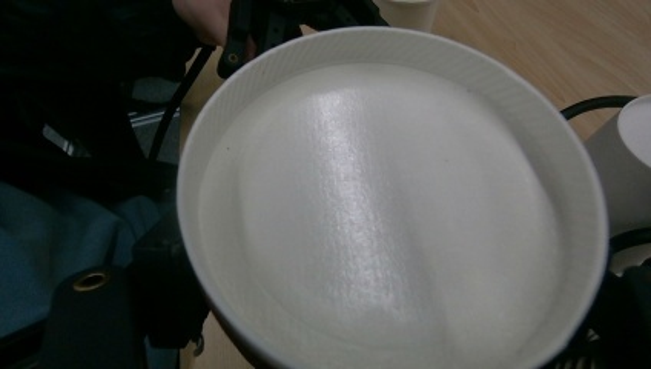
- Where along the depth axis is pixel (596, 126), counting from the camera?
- Roughly 32.6 centimetres from the viewpoint.
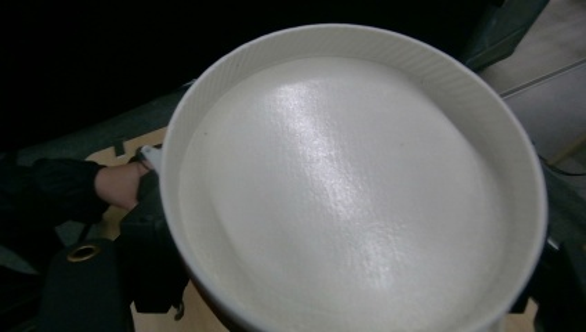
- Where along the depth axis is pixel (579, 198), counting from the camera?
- Roughly 132.1 centimetres from the viewpoint.
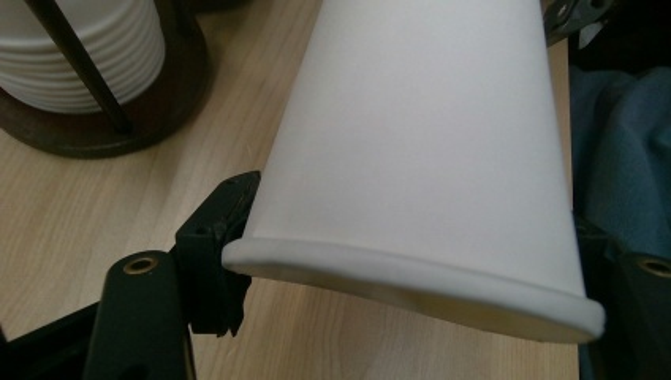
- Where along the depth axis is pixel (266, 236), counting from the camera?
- Roughly 6.5 centimetres from the viewpoint.
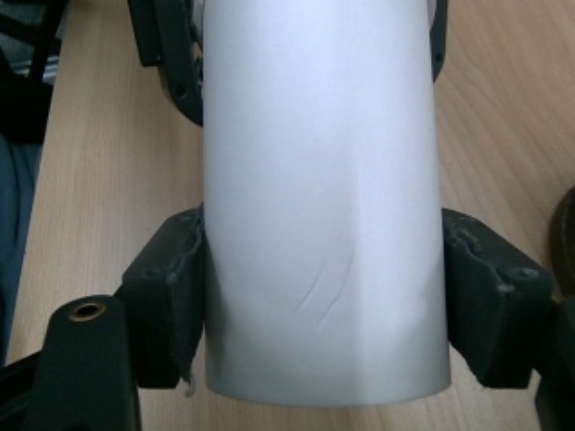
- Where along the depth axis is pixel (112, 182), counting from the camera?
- Roughly 20.7 centimetres from the viewpoint.
